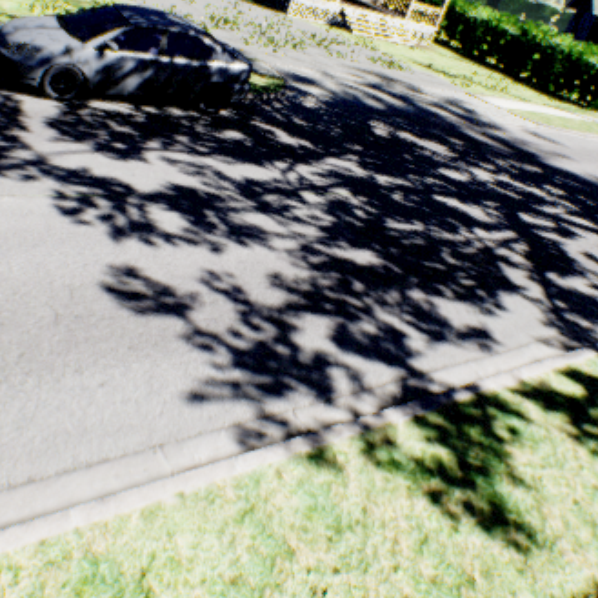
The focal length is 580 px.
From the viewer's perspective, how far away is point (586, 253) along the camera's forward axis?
462 inches

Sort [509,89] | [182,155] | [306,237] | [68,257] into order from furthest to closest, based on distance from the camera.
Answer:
[509,89] → [182,155] → [306,237] → [68,257]

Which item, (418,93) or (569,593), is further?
(418,93)

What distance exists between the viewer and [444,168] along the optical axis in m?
13.4

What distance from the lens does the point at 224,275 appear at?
284 inches

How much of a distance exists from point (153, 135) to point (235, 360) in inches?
218

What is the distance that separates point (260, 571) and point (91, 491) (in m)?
1.34

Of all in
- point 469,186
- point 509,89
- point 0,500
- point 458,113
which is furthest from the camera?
point 509,89

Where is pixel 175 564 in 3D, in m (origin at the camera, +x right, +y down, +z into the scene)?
(-0.83, 1.71, 4.23)

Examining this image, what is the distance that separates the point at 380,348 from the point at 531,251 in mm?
5305

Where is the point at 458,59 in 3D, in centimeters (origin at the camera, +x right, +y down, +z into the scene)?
(902, -1350, 3103)

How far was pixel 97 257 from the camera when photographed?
6688mm

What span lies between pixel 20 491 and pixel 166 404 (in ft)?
4.44

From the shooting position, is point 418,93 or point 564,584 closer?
point 564,584

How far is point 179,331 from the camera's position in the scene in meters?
6.16

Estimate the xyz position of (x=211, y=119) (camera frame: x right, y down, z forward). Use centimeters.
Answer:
(-180, -373, 1150)

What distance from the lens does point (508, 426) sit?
6.49 metres

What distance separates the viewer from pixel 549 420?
22.3 feet

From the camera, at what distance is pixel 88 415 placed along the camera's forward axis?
5030 millimetres

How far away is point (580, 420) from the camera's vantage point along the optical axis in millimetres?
6980

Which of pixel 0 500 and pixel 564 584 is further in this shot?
pixel 564 584

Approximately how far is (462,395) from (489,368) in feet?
3.29

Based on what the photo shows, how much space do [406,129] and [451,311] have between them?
27.7ft
